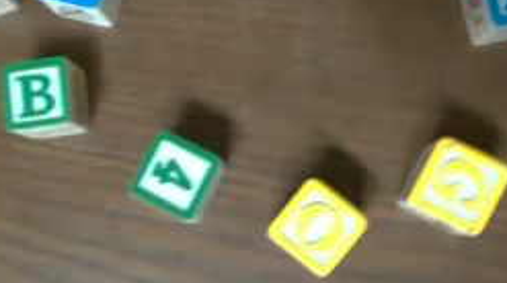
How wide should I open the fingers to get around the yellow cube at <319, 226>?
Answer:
Roughly 3.1 cm.
